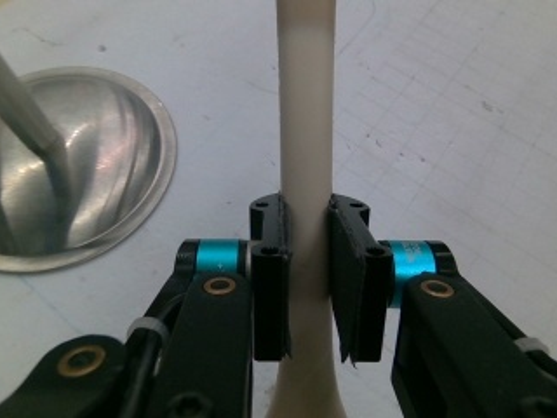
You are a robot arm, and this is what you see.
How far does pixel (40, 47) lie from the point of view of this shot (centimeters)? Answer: 26.9
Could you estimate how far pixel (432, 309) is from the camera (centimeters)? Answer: 6.2
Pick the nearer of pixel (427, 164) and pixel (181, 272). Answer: pixel (181, 272)
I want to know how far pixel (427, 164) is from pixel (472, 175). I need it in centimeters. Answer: 3.0
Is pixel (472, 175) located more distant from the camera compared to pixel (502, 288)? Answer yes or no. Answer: Yes.
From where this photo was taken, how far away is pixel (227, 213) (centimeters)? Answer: 22.1
